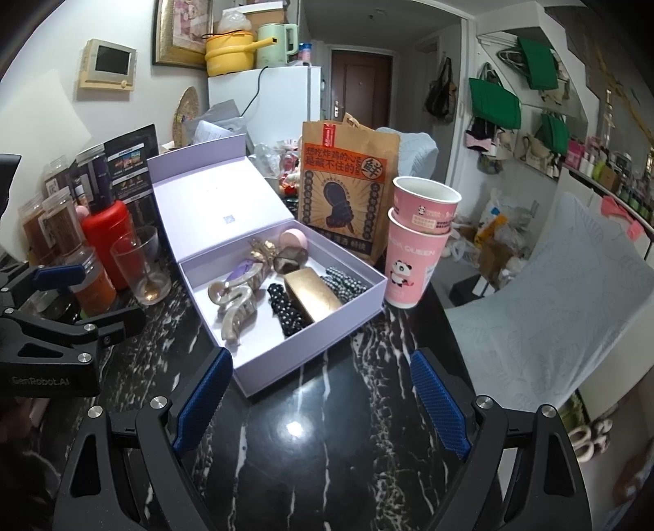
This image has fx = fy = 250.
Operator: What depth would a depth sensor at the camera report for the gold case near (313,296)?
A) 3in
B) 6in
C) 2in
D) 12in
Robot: D
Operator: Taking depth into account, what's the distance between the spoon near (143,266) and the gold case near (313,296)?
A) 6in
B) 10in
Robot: B
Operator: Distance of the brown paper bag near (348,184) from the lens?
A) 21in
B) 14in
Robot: B
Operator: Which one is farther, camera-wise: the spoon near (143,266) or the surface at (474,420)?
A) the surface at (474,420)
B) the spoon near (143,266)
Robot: B
